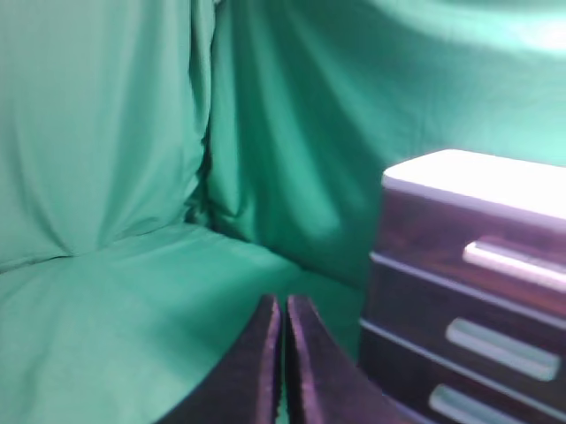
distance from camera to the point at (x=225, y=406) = 0.067 m.
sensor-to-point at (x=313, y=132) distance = 0.838 m.
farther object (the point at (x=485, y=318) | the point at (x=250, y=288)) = The point at (x=250, y=288).
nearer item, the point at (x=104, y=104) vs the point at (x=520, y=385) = The point at (x=520, y=385).
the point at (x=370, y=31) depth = 0.708 m.
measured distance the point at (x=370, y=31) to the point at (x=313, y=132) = 0.213 m.
